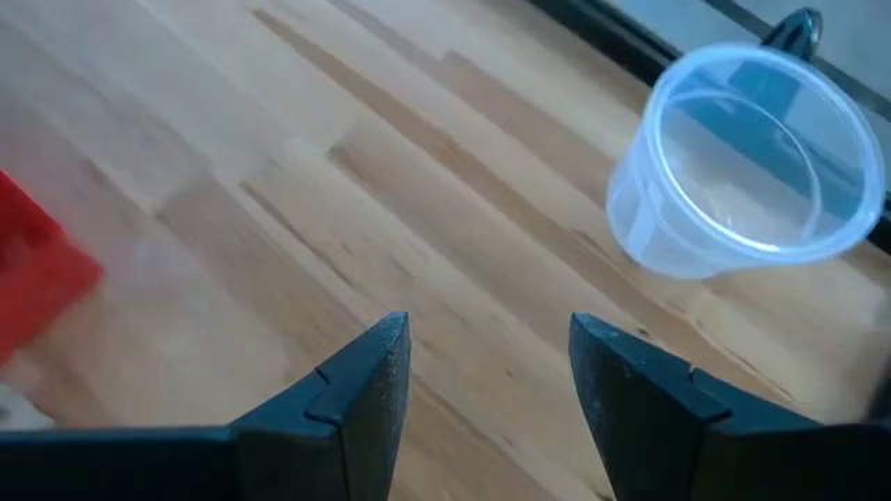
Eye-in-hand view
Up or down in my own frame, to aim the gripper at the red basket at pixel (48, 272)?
down

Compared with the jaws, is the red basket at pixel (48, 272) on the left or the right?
left

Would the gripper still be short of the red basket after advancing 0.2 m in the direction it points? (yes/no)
no

